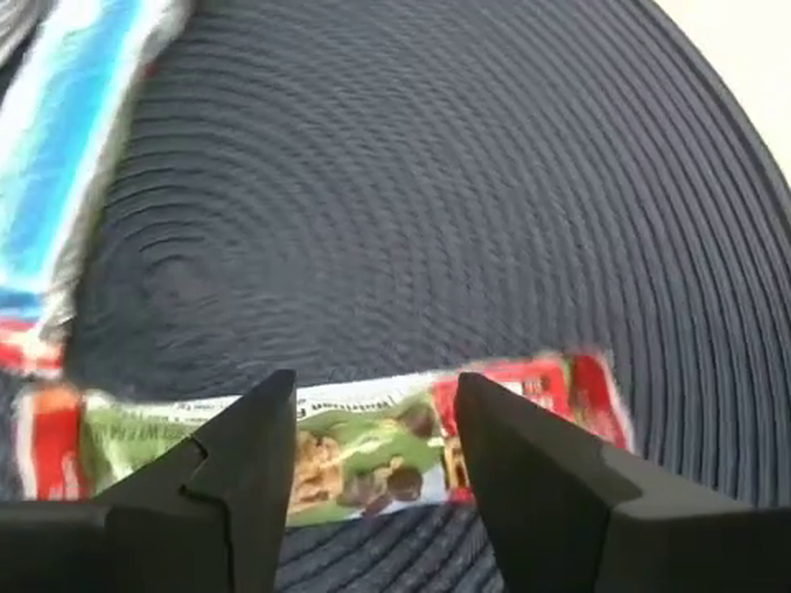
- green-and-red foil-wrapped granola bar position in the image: (343, 448)
